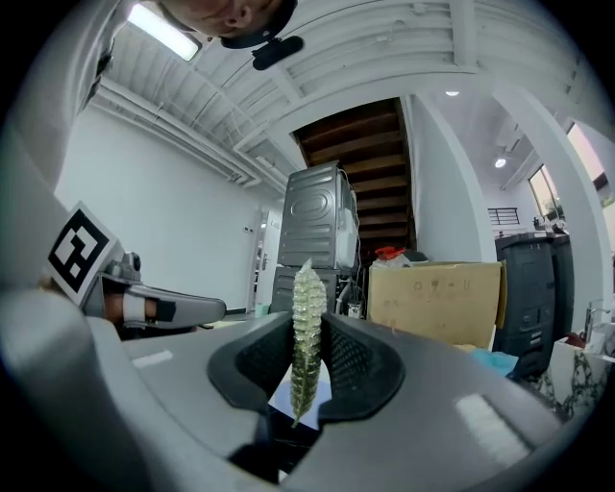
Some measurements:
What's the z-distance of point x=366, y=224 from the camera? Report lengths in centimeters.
210.8 cm.
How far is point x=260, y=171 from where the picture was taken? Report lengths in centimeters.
202.0 cm.
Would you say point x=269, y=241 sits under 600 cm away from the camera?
Yes.
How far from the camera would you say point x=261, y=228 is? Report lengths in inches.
109.1 in.
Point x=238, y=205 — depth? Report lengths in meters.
2.357 m.
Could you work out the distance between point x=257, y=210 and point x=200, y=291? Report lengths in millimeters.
1726 mm.
